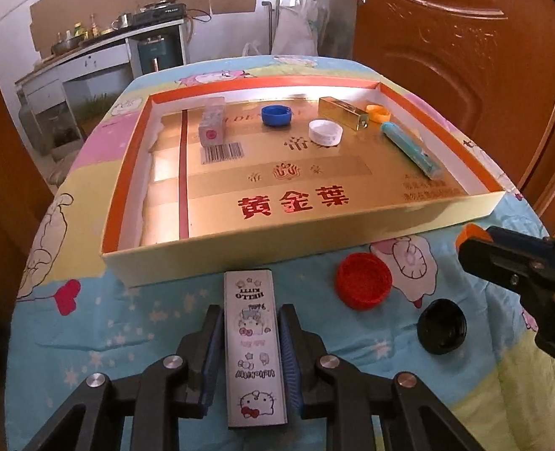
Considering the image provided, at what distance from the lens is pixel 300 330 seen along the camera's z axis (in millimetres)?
96

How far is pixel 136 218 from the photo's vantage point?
156 millimetres

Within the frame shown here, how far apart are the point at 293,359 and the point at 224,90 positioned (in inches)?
11.19

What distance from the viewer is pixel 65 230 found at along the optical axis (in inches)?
5.84

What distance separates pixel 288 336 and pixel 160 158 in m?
0.187

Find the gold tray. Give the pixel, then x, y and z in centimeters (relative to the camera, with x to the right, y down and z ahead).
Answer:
(298, 246), at (1.1, 1.1, 13.6)

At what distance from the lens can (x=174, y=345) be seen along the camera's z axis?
108 mm

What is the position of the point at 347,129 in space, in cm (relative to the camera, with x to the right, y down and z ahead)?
(7.3, -9.9, 24.7)

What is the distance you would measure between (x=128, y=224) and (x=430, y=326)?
184mm

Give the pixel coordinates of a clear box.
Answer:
(212, 126)

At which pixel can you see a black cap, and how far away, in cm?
(441, 326), 11.0 cm

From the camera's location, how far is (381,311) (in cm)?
12.6

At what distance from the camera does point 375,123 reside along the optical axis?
0.264 meters

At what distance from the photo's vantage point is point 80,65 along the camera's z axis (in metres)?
0.982

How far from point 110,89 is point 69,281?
1.943 metres

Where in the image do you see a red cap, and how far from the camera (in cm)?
(363, 281), 13.3 cm

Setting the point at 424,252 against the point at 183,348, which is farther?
the point at 424,252

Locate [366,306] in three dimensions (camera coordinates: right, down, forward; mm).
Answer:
(47, 41, 123)

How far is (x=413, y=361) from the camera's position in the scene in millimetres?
107

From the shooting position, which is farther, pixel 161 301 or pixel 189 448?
pixel 161 301

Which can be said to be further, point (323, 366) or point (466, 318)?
point (466, 318)

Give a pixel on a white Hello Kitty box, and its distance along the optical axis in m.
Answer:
[254,348], 0.104 m
